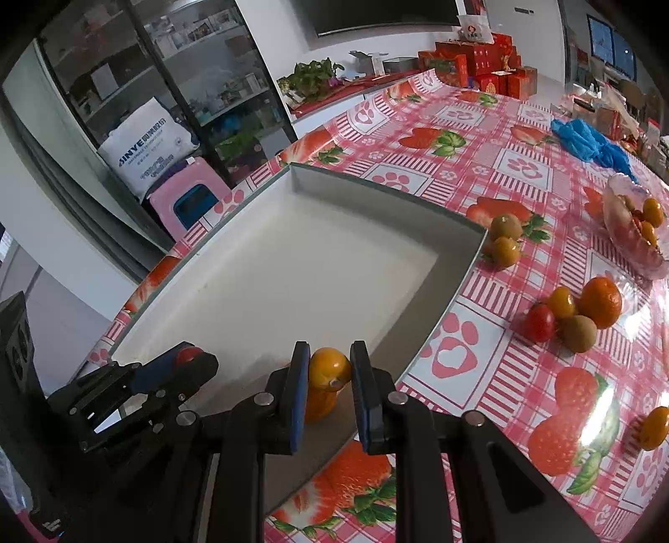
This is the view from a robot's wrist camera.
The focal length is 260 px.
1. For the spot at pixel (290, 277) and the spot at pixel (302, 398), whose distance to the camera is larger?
The spot at pixel (290, 277)
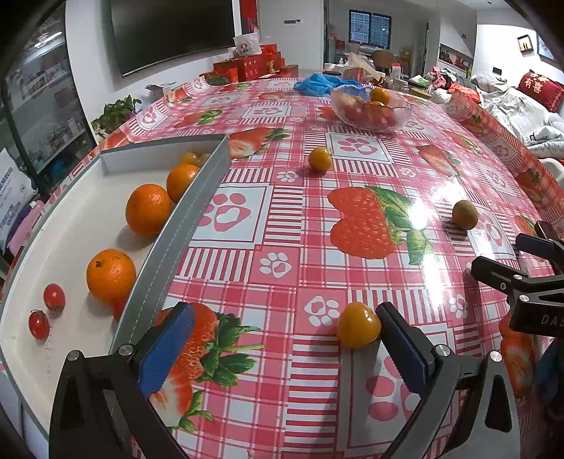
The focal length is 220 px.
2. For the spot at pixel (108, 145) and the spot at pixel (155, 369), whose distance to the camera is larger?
The spot at pixel (108, 145)
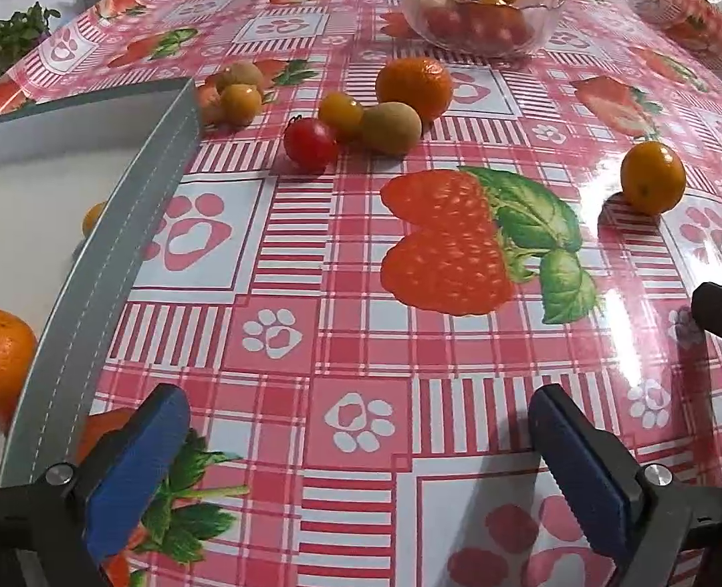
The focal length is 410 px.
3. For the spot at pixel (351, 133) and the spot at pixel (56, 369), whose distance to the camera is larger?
The spot at pixel (351, 133)
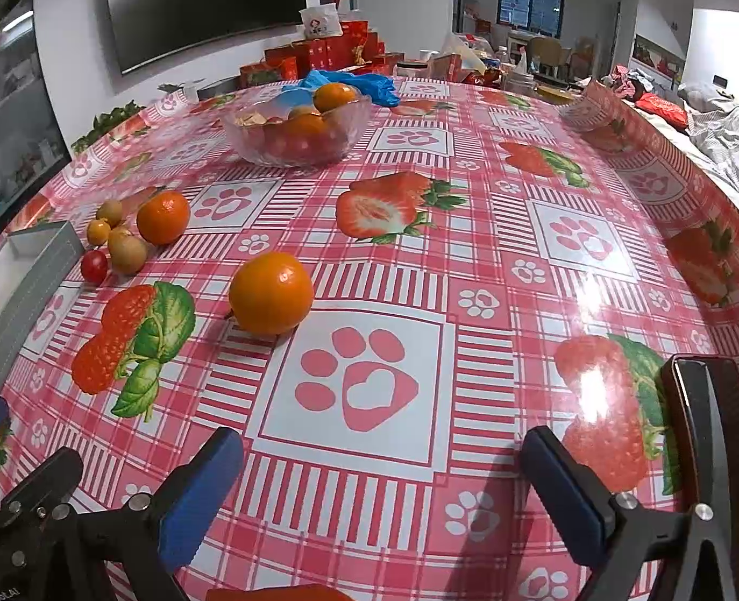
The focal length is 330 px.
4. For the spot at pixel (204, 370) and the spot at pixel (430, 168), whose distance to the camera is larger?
The spot at pixel (430, 168)
